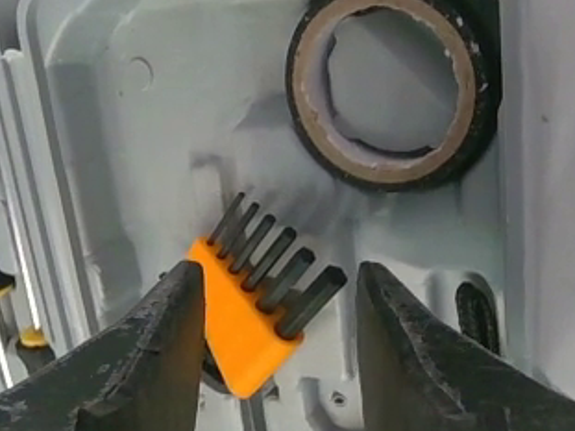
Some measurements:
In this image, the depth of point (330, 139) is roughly 15.0 centimeters.
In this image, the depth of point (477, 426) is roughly 7.0 centimeters.
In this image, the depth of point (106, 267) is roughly 20.1 centimeters.
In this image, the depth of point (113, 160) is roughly 19.7 centimeters.
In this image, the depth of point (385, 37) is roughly 14.2 centimeters.
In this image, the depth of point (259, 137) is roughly 15.9 centimeters.
